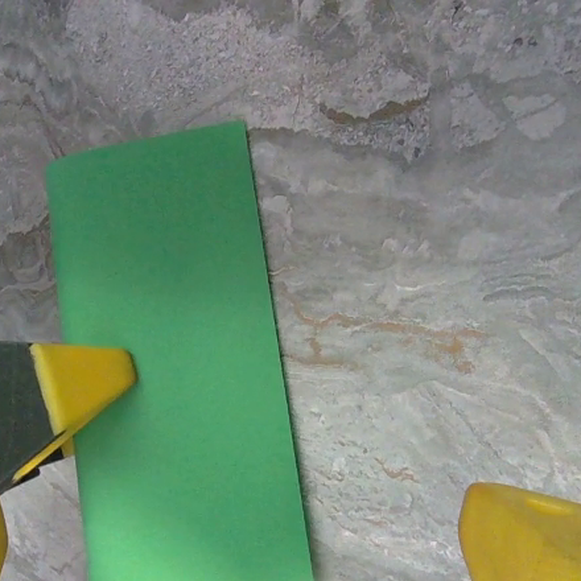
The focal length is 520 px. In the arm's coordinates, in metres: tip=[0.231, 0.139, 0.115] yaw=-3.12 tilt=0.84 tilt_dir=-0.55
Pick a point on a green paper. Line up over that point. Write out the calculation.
Green paper: at (194, 518)
Spot straight below the gripper: (445, 417)
Error right in the picture ≈ -0.093 m
Error up in the picture ≈ -0.050 m
Picture right, in the arm's axes = (cos(yaw), sin(yaw)) = (cos(-3.12), sin(-3.12)) = (-1.000, -0.022)
Picture up, in the arm's axes = (-sin(yaw), cos(yaw)) = (0.022, -1.000)
Move = error right × picture right + error up × picture up = -0.093 × (-1.000, -0.022) + (-0.050) × (0.022, -1.000) = (0.092, 0.052) m
Target = tip + move = (0.231, 0.139) + (0.092, 0.052) = (0.323, 0.191) m
Length of the move = √(0.092² + 0.052²) = 0.106 m
Lined up already (within 0.02 m)? 0.106 ≥ 0.02, so no
